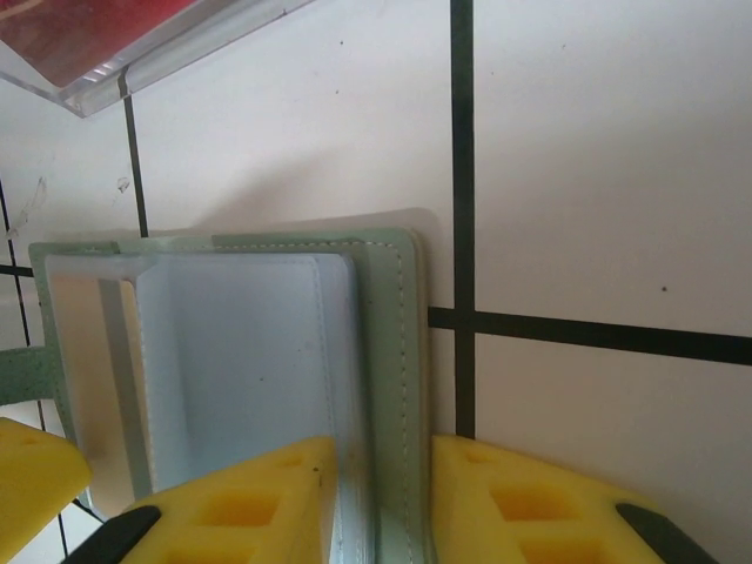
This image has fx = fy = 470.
> Work out where to send the fingers, relative to themselves, to reach the red credit card. Answer in centimetres. A rough figure will do. Tell me briefly.
8 centimetres to the left, 8 centimetres up and 6 centimetres forward in the hand's frame.
